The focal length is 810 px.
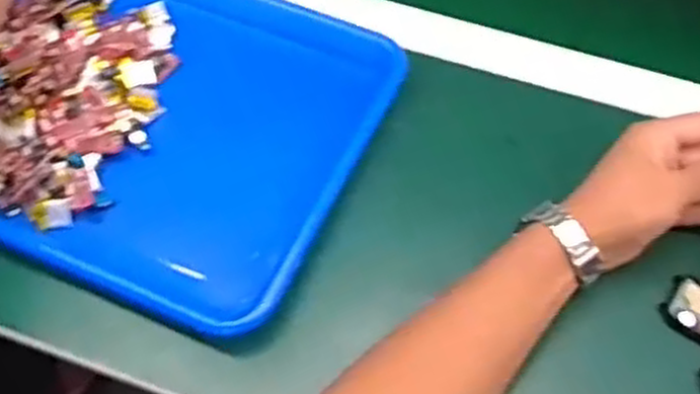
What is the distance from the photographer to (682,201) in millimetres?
475

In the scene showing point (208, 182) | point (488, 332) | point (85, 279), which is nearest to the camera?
point (488, 332)

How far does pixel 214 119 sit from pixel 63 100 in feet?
0.335

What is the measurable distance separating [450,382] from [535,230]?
3.93 inches

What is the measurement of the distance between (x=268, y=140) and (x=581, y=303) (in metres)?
0.248

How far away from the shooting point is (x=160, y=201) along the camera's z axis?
574 mm

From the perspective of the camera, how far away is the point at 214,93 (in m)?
0.608

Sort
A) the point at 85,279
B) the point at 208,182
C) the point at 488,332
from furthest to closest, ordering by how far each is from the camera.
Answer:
1. the point at 208,182
2. the point at 85,279
3. the point at 488,332

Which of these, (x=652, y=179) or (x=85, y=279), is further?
(x=85, y=279)

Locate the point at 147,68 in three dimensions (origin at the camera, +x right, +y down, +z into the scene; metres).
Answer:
(-0.147, -0.095, 0.607)

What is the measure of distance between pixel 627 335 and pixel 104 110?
0.380m

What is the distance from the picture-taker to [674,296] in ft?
1.622

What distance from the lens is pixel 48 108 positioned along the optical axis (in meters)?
0.581

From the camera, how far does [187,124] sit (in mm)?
600

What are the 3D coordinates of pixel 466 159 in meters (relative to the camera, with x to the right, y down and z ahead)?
(0.081, -0.026, 0.558)

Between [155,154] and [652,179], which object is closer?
[652,179]

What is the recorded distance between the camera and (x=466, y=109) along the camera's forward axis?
0.557m

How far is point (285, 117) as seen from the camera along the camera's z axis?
59.7 cm

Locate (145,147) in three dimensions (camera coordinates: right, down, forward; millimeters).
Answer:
(-144, -36, 590)

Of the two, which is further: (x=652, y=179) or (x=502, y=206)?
(x=502, y=206)

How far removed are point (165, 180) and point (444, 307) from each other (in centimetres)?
22.9

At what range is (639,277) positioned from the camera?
19.83 inches

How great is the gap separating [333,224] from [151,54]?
0.193 metres
